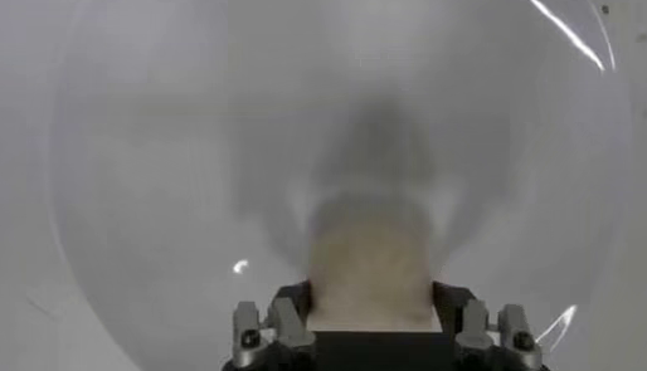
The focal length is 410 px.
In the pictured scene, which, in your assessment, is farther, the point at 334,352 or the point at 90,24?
the point at 90,24

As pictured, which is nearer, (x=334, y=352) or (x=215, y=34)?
(x=334, y=352)

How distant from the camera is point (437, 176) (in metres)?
0.235

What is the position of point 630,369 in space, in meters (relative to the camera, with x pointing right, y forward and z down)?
(0.204, 0.255, 0.122)

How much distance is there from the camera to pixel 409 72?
0.228m

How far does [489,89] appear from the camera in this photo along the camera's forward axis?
229 millimetres

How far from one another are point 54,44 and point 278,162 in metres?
0.133

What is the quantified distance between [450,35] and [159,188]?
0.596ft

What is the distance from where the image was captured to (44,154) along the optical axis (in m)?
0.232

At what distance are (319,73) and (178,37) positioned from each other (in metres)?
0.077

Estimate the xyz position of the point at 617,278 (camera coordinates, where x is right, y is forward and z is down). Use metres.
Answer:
(0.186, 0.244, 0.059)

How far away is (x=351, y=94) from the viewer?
0.229 metres

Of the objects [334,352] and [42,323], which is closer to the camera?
[334,352]

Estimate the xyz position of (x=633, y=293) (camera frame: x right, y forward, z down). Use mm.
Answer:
(200, 247, 70)

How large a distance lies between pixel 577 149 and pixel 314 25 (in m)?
0.164

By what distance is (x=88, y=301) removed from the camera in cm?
23.6

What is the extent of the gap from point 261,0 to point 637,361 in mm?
325

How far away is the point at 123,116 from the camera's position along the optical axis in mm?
229

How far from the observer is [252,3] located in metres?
0.224

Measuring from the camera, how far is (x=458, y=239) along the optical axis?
23.9 centimetres

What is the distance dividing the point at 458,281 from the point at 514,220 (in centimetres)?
4.9
